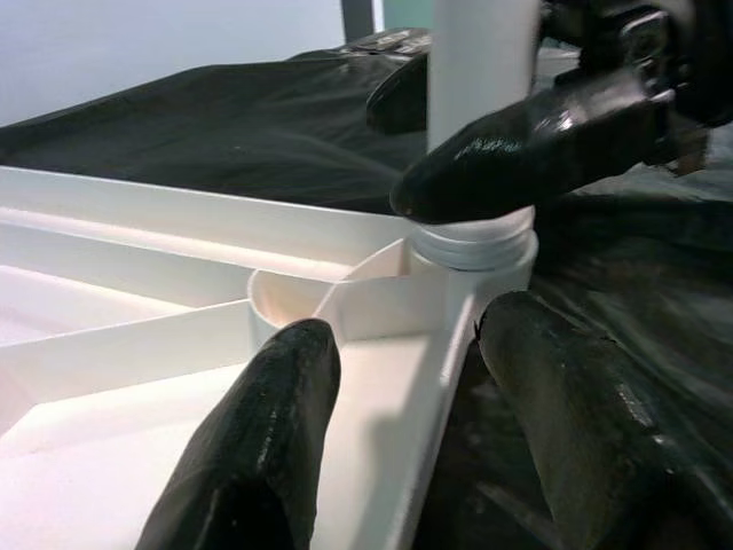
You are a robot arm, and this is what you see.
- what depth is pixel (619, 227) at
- Approx. 229mm.
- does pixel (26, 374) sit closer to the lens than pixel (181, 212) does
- Yes.
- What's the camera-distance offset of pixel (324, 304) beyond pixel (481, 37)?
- Approx. 39mm.
